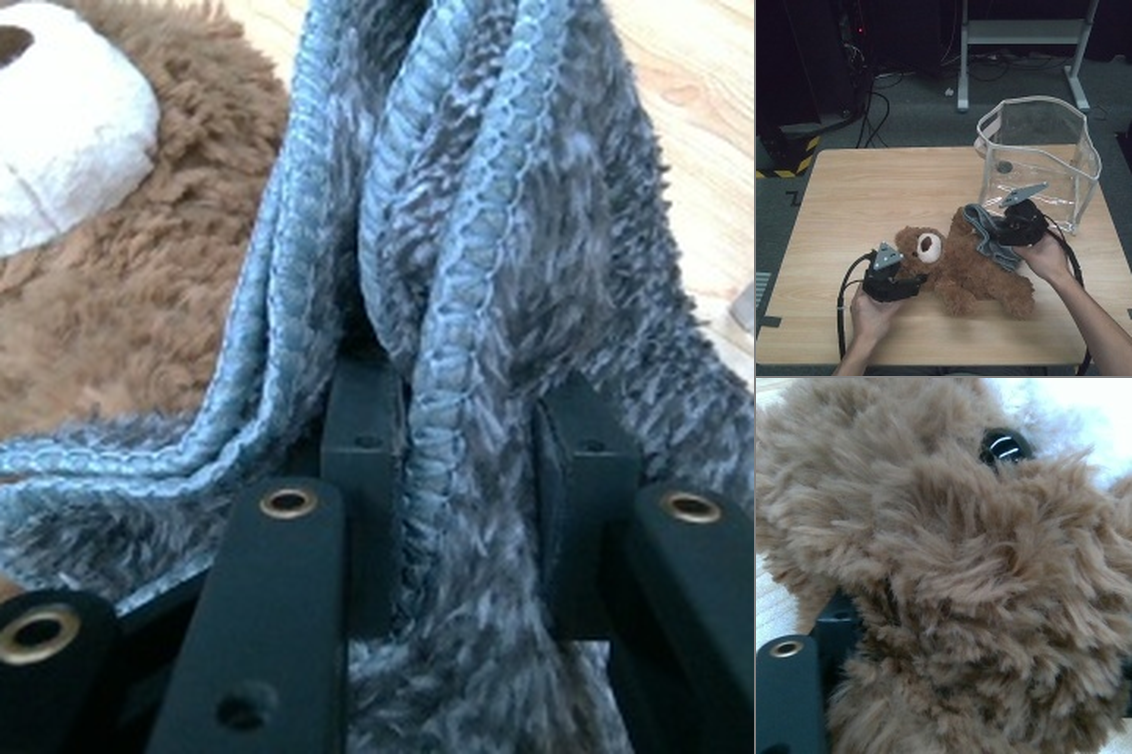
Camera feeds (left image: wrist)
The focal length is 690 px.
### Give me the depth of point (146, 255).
15.4 cm, roughly.

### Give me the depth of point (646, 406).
10.1 cm, roughly.

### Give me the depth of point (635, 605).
6.9 cm, roughly.

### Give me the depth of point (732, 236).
24.3 cm, roughly.

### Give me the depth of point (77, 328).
14.5 cm, roughly.

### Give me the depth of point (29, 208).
15.3 cm, roughly.

